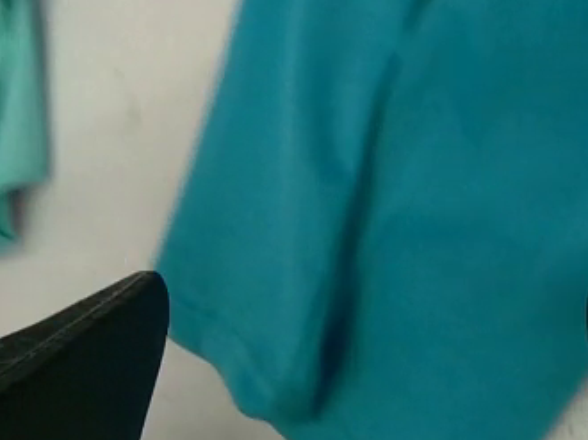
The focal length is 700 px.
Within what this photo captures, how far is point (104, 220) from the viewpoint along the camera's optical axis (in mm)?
382

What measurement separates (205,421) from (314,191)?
0.420 feet

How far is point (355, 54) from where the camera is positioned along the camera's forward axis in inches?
10.24

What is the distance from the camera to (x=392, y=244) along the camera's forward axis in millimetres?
254

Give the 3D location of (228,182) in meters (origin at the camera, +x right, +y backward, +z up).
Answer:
(-0.028, -0.312, 0.017)

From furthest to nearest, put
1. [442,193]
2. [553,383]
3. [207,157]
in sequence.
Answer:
1. [207,157]
2. [442,193]
3. [553,383]

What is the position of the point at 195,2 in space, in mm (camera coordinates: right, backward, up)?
(-45, -324, 100)

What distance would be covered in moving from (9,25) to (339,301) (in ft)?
0.902

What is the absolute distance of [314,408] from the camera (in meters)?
0.284

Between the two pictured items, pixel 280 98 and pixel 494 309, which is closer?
pixel 494 309

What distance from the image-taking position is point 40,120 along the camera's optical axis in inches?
16.43

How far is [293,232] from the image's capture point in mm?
286

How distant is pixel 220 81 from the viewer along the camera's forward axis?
314 millimetres

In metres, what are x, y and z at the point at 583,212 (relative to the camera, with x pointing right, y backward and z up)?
(0.087, -0.203, 0.002)

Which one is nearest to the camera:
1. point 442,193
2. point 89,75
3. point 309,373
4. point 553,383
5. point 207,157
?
point 553,383

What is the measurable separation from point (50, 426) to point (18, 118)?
0.349 metres

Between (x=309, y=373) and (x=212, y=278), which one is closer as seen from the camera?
(x=309, y=373)

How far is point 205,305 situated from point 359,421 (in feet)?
0.308

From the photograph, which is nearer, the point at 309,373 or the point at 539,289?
the point at 539,289

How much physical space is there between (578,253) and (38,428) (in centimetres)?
16.0

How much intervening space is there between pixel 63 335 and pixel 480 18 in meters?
0.170

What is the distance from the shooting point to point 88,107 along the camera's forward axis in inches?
15.28

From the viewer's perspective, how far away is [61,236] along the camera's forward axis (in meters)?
0.412
